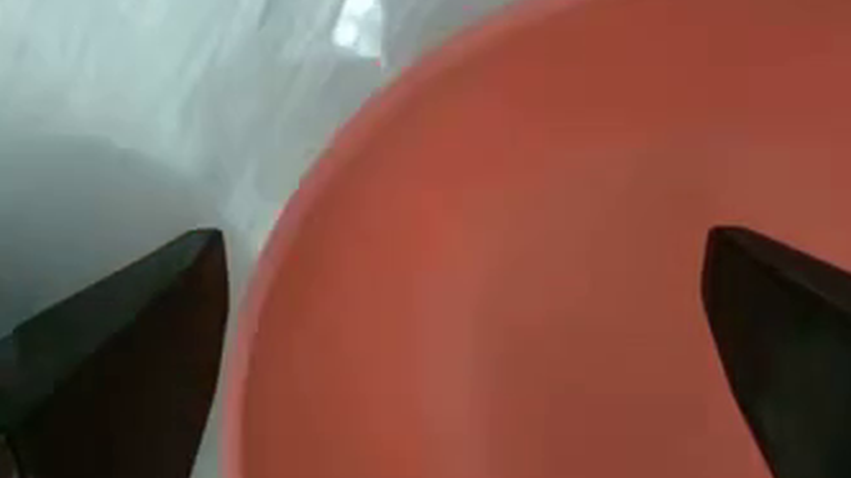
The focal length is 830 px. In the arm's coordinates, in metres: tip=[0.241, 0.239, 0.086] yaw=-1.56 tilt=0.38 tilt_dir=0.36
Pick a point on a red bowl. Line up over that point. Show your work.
Red bowl: pixel (486, 425)
Going straight down, the gripper lands at: (479, 218)
Offset right in the image ≈ 0.001 m
Offset up in the image ≈ -0.046 m
Image right, in the arm's axes = (cos(yaw), sin(yaw)) = (cos(-1.56), sin(-1.56)) = (0.011, -1.000)
Image up, in the arm's axes = (-sin(yaw), cos(yaw)) = (1.000, 0.011)
Move = offset right * image right + offset up * image up = 0.001 * (0.011, -1.000) + (-0.046) * (1.000, 0.011) = (-0.046, -0.002) m
New position = tip + move = (0.241, 0.239) + (-0.046, -0.002) = (0.195, 0.237) m
Length of the move = sqrt((-0.046)^2 + (-0.002)^2) = 0.046 m
Already lined up (within 0.02 m)? 0.046 >= 0.02, so no
